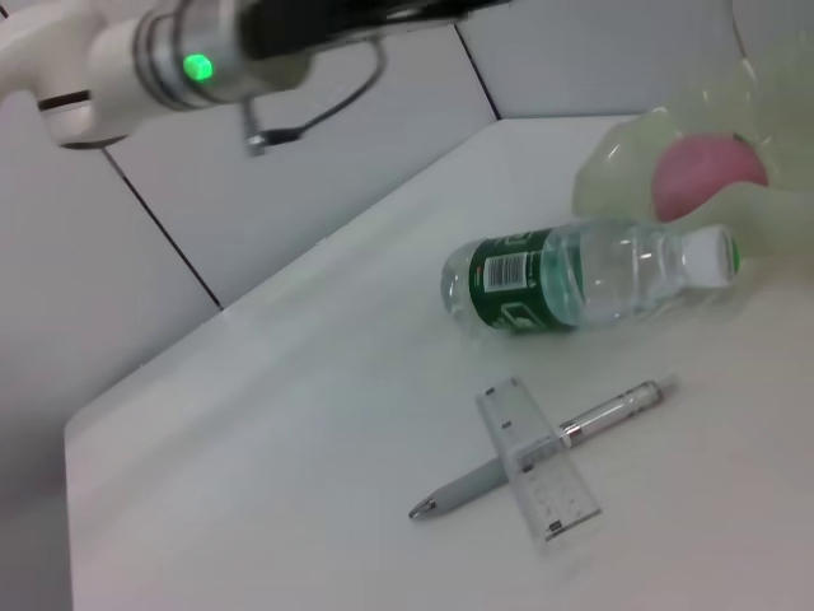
### distance camera the ruler at (555, 499)
A rough figure will do. Don't use digits.
three hundred fifty-seven millimetres

### Need the bottle at (594, 273)'s length. A rough figure will do. Don't use digits.
one hundred eighty millimetres

### How wide is the bottle at (594, 273) where the fingers would close on it? A rough figure will do. Don't use digits.
sixty millimetres

### Give me the direct distance from the ruler at (555, 499) to the pen at (490, 476). A rough figure will do. Don't use digits.
forty millimetres

